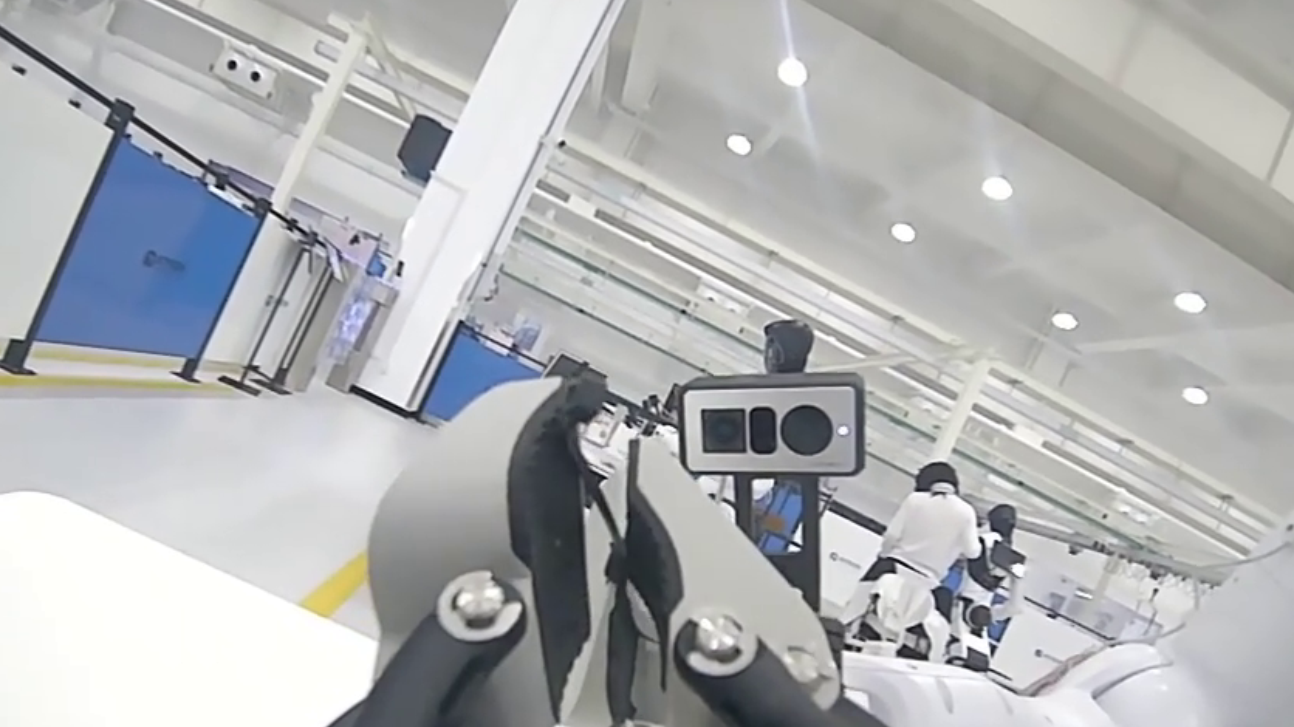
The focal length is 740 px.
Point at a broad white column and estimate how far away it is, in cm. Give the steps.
Position in the image: (559, 27)
Edges: (474, 86), (559, 124)
Apparent size = √((559 - 474)² + (124 - 86)²) = 93 px
Actual size ≈ 51.8 cm
Distance from the camera = focal length × actual size / apparent size = 740 × 51.8 / 93 = 412.2 cm
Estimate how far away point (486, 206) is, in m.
4.161
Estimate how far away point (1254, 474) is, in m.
5.511
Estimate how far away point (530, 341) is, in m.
6.046
